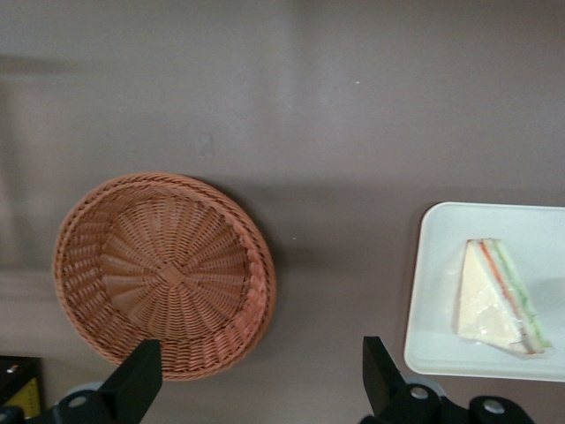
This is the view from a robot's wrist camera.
Input: Relative to where the hand is now, is the reddish-brown wicker basket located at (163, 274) left or right?
Output: Left
Input: What forward distance along the gripper's pointing direction separates the fingertips from the sandwich?
Output: 24.9 centimetres
Input: Are the gripper fingertips closer than 72 centimetres to the cream tray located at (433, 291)?
Output: Yes
Input: how far ahead along the gripper direction is the reddish-brown wicker basket
Output: 32.2 centimetres
Input: In image terms, is the sandwich left of the end effector?
Output: No
